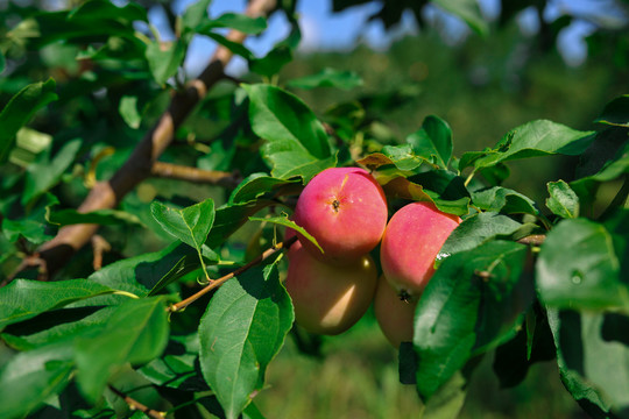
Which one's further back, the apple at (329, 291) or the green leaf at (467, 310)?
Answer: The apple
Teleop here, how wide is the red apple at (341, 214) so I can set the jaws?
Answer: 2.0 in
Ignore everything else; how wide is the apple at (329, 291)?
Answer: 2.0 in
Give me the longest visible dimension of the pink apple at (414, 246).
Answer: 1.9 in
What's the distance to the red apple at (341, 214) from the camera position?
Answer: 14.6 in
